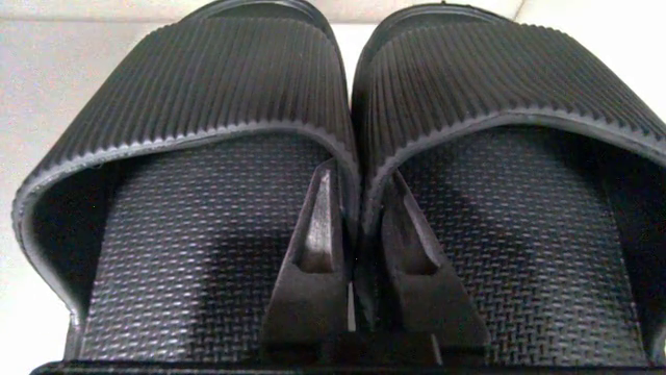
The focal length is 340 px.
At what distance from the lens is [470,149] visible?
0.423ft

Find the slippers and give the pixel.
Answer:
[209, 125]
